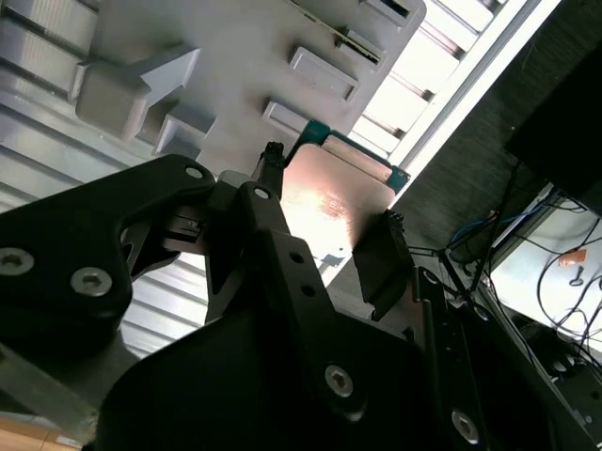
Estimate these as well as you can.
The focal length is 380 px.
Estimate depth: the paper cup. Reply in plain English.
This image doesn't seem to have a paper cup in it.
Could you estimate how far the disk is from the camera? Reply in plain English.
This photo doesn't show any disk.
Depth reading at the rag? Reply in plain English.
I can't tell, because I don't see any rag.
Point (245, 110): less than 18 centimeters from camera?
No
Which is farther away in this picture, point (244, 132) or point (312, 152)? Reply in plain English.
The farther one is point (244, 132).
